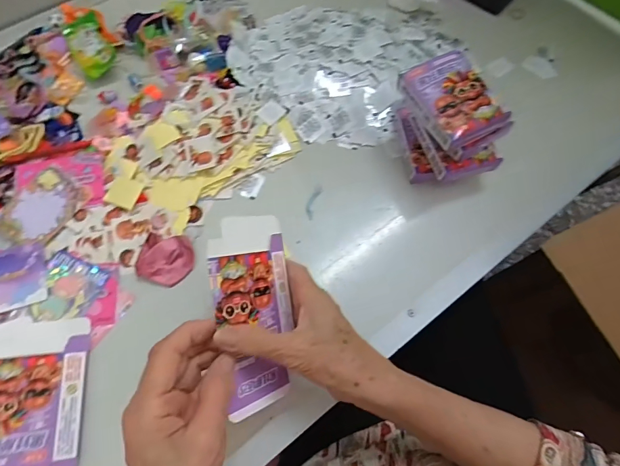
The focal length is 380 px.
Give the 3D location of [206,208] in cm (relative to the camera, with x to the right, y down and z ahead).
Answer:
(-11.3, -2.6, 41.3)

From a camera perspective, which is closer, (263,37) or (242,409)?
(242,409)

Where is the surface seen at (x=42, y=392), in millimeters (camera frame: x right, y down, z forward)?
(-234, 139, 331)

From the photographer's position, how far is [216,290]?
10.88 inches

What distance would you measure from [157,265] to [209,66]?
0.863ft

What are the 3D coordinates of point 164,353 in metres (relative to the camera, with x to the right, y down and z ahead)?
(-0.092, 0.076, 0.239)

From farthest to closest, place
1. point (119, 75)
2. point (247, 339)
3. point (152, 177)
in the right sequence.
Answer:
point (119, 75), point (152, 177), point (247, 339)

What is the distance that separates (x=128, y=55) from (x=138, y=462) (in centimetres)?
46.4

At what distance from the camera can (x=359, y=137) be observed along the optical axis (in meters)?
0.449

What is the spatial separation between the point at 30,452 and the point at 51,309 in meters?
0.120

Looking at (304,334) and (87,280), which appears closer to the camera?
(304,334)

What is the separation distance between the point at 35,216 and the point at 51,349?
142mm

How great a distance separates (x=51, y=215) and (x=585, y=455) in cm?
52.1

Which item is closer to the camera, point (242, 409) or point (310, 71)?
point (242, 409)

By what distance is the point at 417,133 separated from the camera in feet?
1.376

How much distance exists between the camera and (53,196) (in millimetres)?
400

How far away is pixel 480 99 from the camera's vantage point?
359 millimetres

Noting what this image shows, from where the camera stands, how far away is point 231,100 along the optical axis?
0.439m

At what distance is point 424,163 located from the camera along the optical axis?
16.19 inches

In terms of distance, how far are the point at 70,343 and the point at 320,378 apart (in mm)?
244

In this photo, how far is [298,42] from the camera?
1.549ft

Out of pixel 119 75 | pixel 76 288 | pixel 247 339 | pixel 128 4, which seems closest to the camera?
pixel 247 339

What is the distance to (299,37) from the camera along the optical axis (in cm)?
47.8
